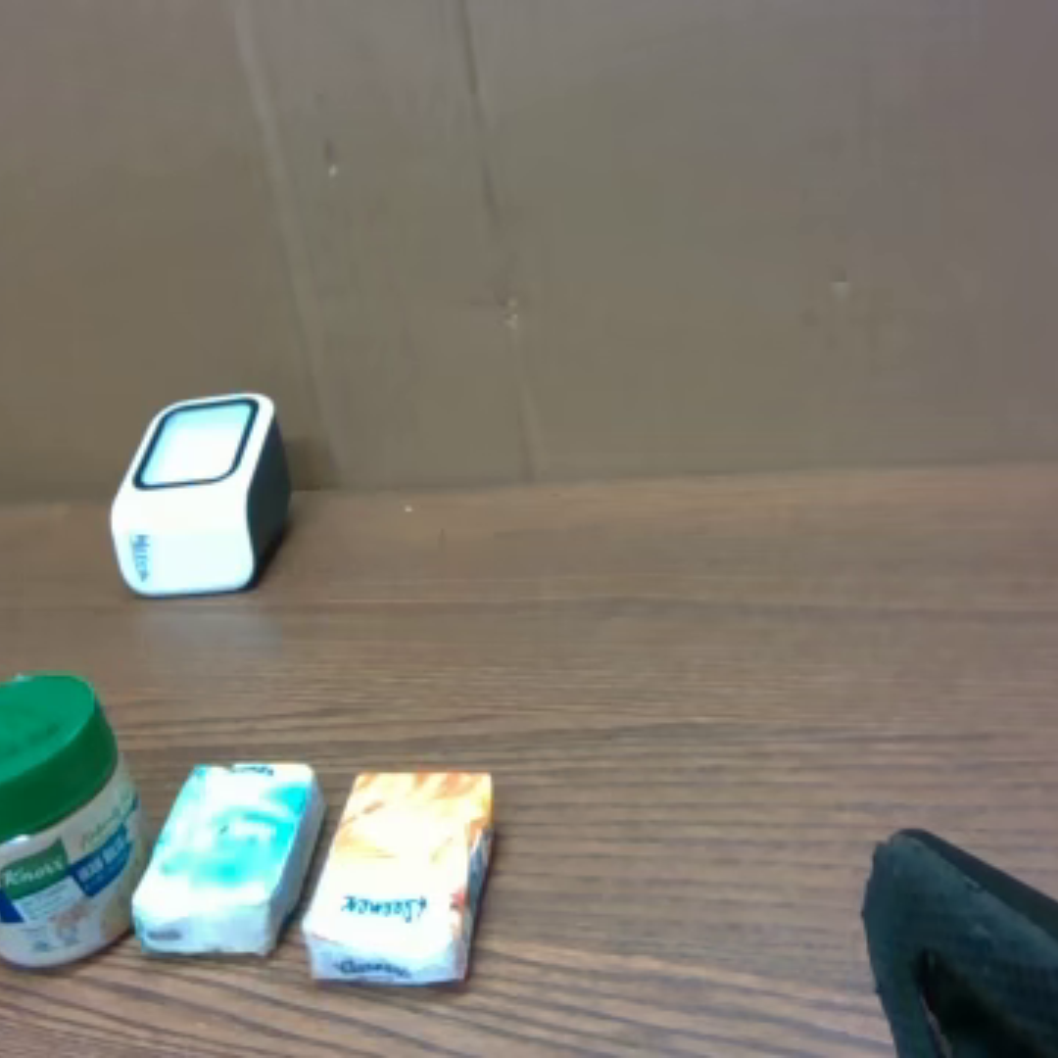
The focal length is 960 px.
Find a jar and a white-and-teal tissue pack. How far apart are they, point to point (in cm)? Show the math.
Jar: at (22, 783), depth ≈ 30.6 cm
White-and-teal tissue pack: at (218, 894), depth ≈ 32.3 cm
Difference in the image plane ≈ 7.4 cm
Depth difference = 32.3 - 30.6 = 1.7 cm
Straight-line distance = √(difference in the image plane² + depth difference²) = √(7.4² + 1.7²) = 7.6 cm
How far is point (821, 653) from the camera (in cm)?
42.5
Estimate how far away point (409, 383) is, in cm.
65.6
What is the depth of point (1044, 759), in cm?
34.3
